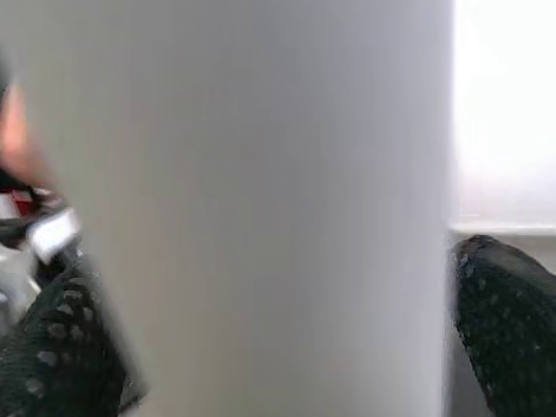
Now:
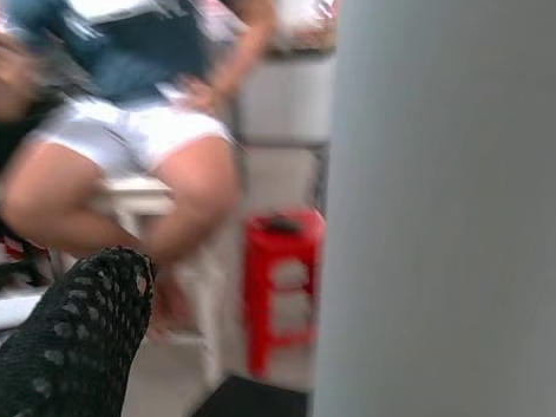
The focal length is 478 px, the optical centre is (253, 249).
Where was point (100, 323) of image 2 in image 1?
on the gripper
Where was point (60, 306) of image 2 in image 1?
on the gripper
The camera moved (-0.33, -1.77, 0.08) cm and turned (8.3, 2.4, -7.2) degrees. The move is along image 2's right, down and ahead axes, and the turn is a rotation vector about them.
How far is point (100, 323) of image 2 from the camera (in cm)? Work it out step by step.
Match in image 1: it moves with the camera, so can't triangulate
Depth by eye ≈ 7.0 cm
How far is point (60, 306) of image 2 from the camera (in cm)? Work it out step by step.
Match in image 1: it moves with the camera, so can't triangulate
Depth by eye ≈ 6.8 cm
